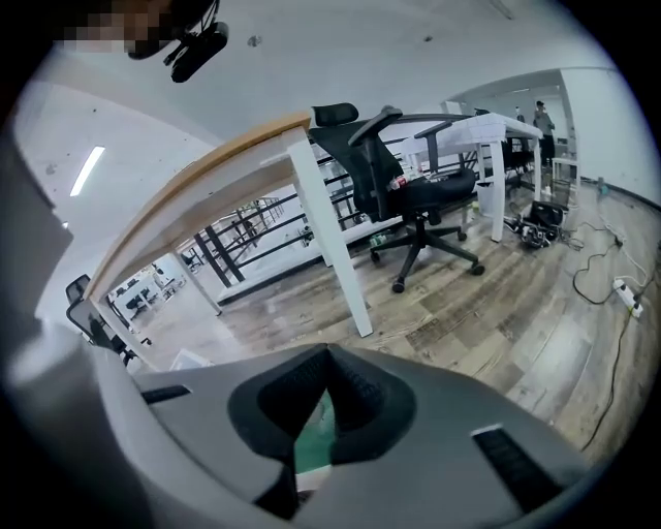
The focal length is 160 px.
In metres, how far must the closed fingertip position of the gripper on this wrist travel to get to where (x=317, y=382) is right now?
0.033

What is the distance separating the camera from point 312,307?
2.876 feet

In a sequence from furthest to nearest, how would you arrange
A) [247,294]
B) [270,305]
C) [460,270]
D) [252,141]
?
[247,294] > [270,305] > [460,270] > [252,141]

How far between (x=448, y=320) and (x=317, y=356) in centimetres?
64.4

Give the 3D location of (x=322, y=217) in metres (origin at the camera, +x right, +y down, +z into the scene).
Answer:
(-0.016, -0.115, 0.388)

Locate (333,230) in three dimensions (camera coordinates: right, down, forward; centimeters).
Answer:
(1.1, -8.4, 40.4)

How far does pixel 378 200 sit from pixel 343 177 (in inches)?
29.52

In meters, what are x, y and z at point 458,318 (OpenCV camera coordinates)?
(0.499, 0.216, 0.485)

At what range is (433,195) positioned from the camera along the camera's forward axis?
45.9cm

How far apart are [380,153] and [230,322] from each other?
1.580 meters

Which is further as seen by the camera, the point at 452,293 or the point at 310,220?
the point at 310,220

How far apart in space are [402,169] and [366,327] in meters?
0.996

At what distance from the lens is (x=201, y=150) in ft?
9.181

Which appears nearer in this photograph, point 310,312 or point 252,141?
point 252,141

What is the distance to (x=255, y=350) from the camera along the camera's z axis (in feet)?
2.360

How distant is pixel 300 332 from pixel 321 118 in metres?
1.236

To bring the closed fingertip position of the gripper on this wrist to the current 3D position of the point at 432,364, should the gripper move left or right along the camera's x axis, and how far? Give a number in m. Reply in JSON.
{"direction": "right", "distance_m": 0.343}

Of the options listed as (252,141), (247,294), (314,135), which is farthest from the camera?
(247,294)

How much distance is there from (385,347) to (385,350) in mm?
14

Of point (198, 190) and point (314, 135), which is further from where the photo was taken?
point (314, 135)

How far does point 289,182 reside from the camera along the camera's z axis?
35.21 inches

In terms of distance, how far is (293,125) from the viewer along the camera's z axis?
0.877 ft

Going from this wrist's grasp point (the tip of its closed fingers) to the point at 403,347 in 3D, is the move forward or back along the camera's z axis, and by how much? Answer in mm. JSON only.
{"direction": "forward", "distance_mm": 389}

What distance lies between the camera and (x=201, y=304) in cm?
153.9

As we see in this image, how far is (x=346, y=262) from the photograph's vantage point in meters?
0.449

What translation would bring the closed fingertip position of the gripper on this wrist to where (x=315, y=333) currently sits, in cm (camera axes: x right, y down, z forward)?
(-5.6, 28.1, 59.9)

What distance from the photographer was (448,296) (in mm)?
587
